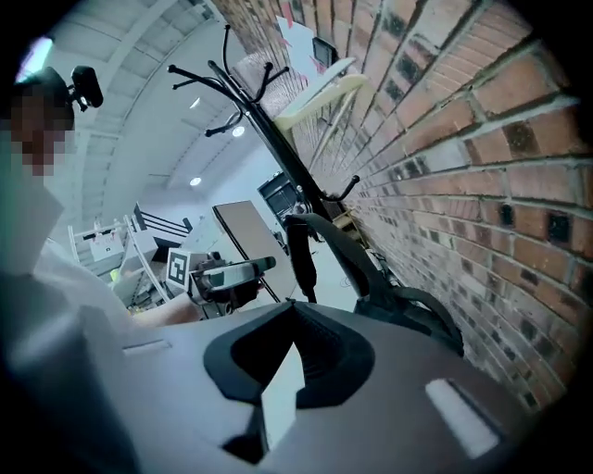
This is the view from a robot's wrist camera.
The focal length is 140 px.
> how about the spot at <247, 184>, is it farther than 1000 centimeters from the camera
No.
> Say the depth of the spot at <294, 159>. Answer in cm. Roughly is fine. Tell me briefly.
It's 30 centimeters away.
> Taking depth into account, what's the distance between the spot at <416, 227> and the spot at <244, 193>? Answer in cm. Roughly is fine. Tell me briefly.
~609 centimeters
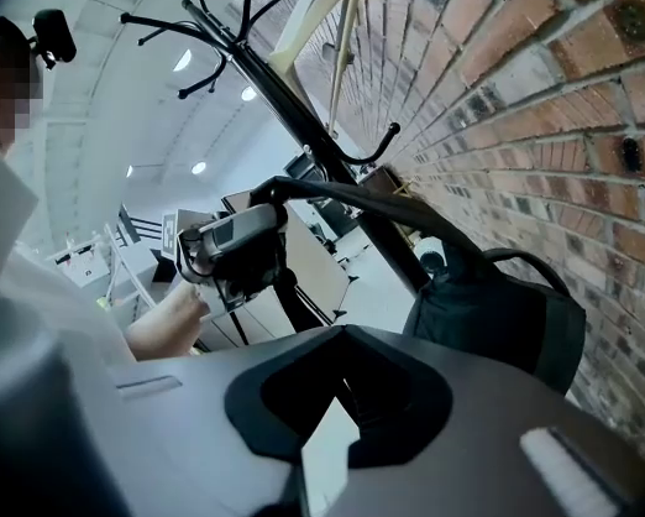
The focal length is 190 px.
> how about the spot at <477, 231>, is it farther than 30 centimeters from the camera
Yes.
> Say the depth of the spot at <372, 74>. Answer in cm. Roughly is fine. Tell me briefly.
It's 48 centimeters away.
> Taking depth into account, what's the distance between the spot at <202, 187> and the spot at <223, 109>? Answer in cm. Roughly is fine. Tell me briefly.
~266 centimeters
